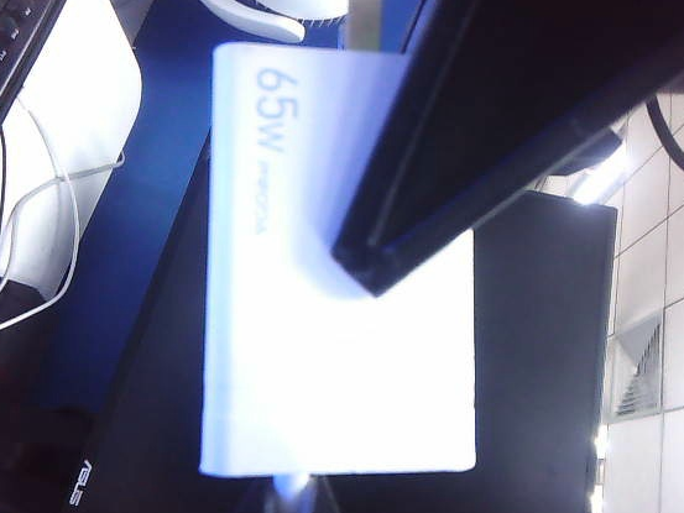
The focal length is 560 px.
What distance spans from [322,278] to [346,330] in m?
0.01

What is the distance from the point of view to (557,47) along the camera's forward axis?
99mm

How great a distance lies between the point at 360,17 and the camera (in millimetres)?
120

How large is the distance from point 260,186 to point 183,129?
648 mm

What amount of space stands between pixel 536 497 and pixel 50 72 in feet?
1.70

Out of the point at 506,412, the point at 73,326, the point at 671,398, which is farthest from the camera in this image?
the point at 671,398

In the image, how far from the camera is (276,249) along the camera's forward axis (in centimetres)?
10.0

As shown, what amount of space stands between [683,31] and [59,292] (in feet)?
2.00

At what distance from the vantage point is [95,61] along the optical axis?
55.5 centimetres

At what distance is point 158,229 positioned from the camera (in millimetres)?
656

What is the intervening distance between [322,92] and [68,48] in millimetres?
490

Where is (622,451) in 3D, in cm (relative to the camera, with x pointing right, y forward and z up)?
(144.8, 290.0, -100.8)

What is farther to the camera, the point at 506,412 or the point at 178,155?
the point at 178,155

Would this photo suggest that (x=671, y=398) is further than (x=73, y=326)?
Yes

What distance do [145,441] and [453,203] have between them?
402 mm

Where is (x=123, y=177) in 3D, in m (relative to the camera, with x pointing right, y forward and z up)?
(-0.262, 0.677, 0.095)

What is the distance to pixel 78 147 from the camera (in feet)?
1.83

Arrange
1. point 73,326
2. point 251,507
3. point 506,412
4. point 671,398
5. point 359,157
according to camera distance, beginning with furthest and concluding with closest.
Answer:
1. point 671,398
2. point 73,326
3. point 506,412
4. point 359,157
5. point 251,507

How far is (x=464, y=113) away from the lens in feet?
0.33

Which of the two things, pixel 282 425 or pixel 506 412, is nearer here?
pixel 282 425

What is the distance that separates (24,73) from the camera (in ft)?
1.42

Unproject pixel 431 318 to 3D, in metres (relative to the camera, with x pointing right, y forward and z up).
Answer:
(0.017, 0.106, -0.012)

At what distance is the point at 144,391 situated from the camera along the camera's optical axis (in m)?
0.45
